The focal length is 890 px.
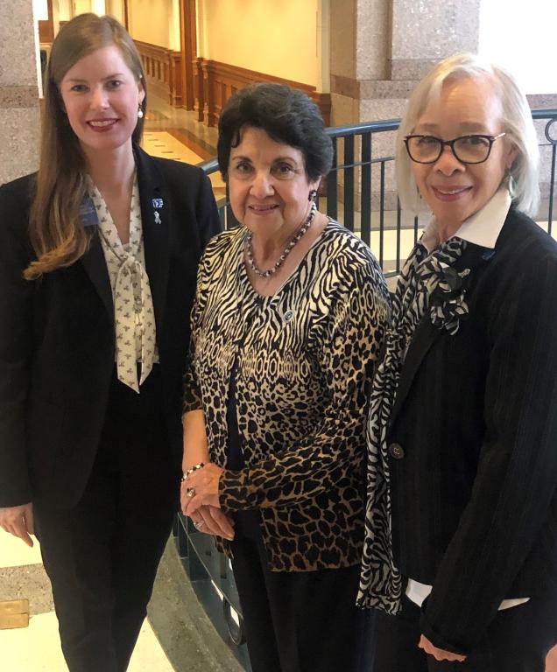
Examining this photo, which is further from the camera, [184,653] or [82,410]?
[184,653]

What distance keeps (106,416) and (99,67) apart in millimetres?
842

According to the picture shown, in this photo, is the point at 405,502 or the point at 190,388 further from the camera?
the point at 190,388

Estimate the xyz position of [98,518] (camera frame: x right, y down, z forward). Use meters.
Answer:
(-0.47, 0.48, 2.35)

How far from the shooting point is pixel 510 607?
1.54 m

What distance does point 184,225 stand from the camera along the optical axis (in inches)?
89.4

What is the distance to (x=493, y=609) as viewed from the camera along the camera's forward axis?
1.50 metres

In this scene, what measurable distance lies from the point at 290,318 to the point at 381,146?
6479 millimetres

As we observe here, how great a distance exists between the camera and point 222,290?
2021mm

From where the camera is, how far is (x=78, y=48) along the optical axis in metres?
2.03

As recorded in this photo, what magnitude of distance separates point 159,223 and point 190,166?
0.76ft

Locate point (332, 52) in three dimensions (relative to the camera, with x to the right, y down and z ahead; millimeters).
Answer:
(530, -2798, 8781)

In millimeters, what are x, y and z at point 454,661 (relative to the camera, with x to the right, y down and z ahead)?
(317, 587, 1604)

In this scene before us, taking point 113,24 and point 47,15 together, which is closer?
point 113,24

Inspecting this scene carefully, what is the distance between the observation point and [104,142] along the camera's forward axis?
2.08 metres

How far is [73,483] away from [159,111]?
17059 mm

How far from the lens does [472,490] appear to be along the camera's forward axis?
59.9 inches

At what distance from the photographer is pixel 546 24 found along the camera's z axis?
8539 mm

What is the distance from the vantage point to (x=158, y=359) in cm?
221

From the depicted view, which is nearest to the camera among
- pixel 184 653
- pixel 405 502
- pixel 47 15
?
pixel 405 502

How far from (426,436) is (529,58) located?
7.89m

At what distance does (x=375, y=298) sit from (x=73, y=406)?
0.84 m

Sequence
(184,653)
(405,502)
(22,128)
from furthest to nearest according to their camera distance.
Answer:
(22,128), (184,653), (405,502)
